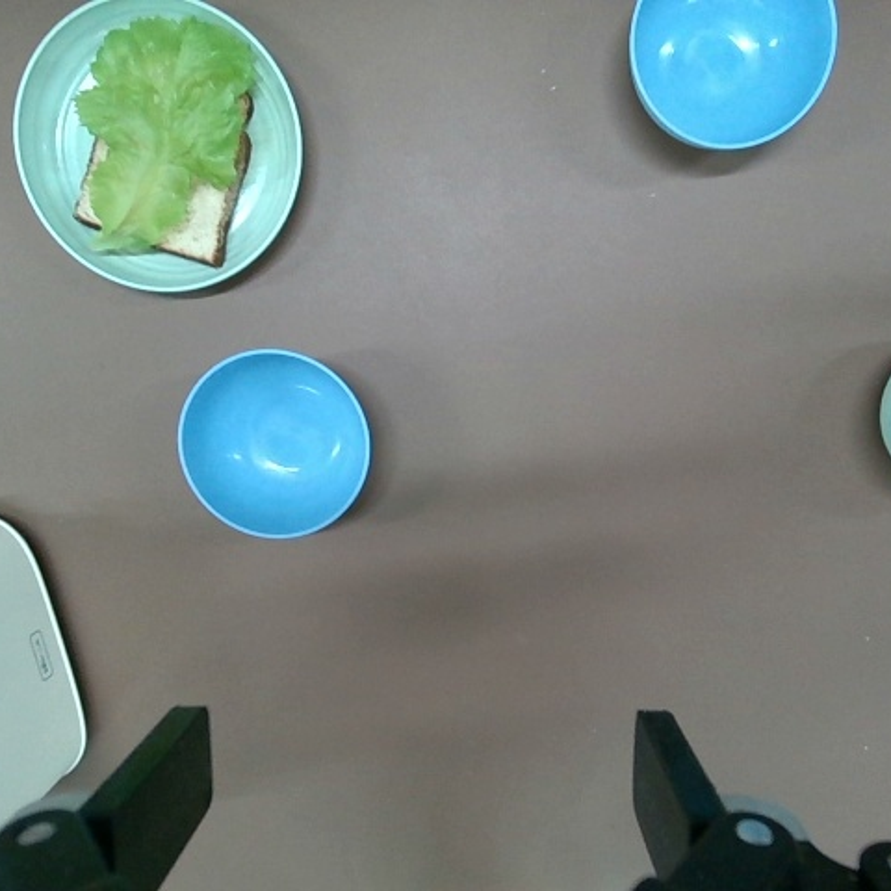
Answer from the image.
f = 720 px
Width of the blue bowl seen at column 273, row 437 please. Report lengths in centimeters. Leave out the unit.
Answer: 13.2
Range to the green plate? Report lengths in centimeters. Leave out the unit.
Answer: 50.8
